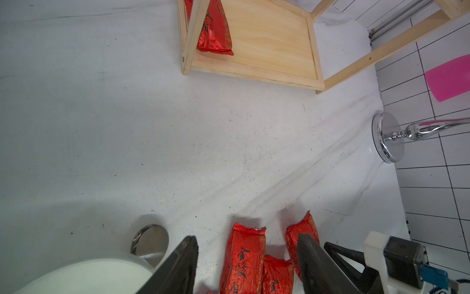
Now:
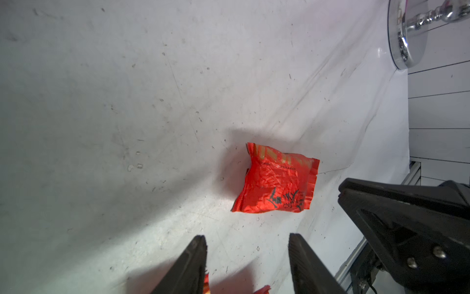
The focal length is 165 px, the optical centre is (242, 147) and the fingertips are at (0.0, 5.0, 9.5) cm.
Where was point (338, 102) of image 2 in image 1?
[339, 170]
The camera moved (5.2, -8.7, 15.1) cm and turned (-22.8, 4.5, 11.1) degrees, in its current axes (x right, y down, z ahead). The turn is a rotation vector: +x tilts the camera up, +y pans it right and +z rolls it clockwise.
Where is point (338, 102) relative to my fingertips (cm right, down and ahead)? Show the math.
Same point in image 1: (339, 170)
Lens distortion: small
Without the rotation = (339, 170) rotated by (22.8, -4.5, -11.1) degrees = (322, 86)
Disparity in x = 322 - 338 = -16 px
Pixels from centre = 322 - 242 = 80 px
Depth = (focal length * move right - pixels from centre * move ahead) / disparity = (165 * 5.2 - 80 * 15.1) / (-16) = (858 - 1208) / (-16) = -350 / (-16) = 21.9 cm
Right of the camera ~ 12.7 cm
Down from the camera ~ -5.6 cm
Offset = (right, down, depth) - fingertips = (12.7, -5.6, 21.9) - (0.0, 5.0, 9.5) = (12.7, -10.6, 12.4) cm
If I closed now, would that point be between the fingertips? no
